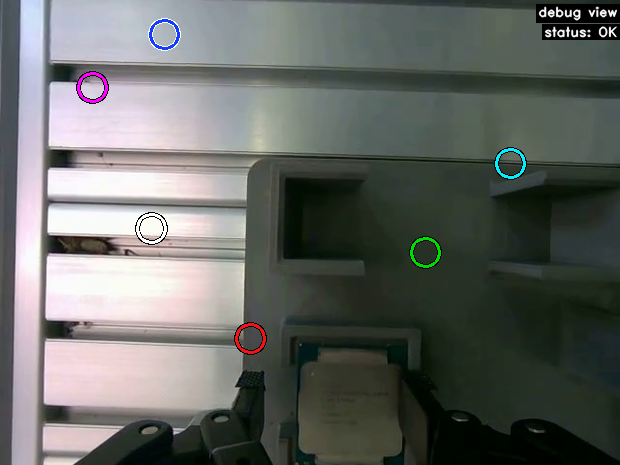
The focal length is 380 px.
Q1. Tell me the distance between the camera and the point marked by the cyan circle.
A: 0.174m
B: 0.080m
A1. A

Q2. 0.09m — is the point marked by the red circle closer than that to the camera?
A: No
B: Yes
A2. A

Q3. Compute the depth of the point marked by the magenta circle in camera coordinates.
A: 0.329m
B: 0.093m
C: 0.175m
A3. C

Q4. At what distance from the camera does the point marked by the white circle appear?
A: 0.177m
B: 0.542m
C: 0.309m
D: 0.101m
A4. A

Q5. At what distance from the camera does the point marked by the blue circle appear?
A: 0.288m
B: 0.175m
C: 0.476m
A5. B

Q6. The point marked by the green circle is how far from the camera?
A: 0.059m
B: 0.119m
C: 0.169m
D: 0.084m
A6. C

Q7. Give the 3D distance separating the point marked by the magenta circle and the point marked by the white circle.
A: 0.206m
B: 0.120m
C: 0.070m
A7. C

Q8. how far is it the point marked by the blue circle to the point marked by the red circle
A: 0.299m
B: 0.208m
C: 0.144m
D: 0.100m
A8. C

